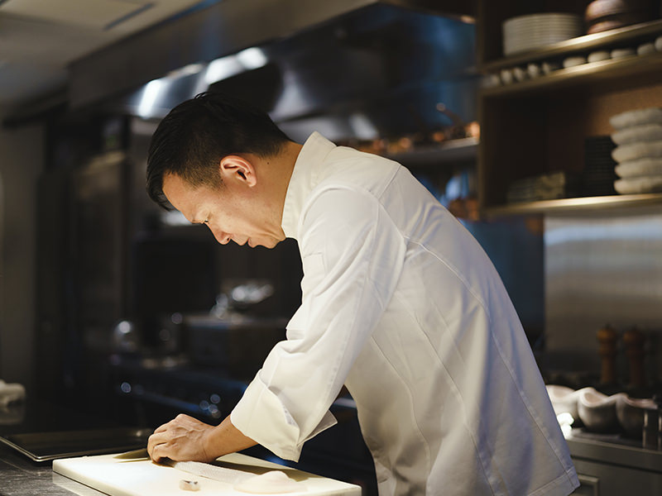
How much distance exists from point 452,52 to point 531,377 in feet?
6.73

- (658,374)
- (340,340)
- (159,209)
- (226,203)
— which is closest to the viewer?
(340,340)

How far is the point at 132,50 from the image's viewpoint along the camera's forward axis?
385 cm

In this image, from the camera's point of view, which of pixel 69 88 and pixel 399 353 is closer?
pixel 399 353

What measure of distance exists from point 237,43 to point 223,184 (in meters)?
1.85

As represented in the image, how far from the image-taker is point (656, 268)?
2543 mm

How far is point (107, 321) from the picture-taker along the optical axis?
508 centimetres

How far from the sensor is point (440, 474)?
1.31 meters

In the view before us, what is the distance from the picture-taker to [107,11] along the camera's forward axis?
11.4 ft

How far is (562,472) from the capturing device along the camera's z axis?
4.56 feet

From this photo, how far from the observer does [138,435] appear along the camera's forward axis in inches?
71.7

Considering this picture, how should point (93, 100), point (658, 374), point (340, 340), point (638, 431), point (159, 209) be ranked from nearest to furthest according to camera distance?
point (340, 340) < point (638, 431) < point (658, 374) < point (93, 100) < point (159, 209)

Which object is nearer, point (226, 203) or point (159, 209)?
point (226, 203)

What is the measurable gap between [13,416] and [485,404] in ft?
4.68

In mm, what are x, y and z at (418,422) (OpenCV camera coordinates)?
(151, 302, 1339)

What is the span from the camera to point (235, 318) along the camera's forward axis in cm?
411

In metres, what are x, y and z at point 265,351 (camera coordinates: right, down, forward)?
(-0.33, 0.52, 3.85)

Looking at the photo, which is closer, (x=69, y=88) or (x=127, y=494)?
(x=127, y=494)

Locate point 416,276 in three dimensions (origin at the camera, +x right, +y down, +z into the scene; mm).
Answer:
(144, 48, 1300)

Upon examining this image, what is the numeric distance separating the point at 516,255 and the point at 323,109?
124cm

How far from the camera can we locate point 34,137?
6137 mm

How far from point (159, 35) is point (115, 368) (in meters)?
1.93

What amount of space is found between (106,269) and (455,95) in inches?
108
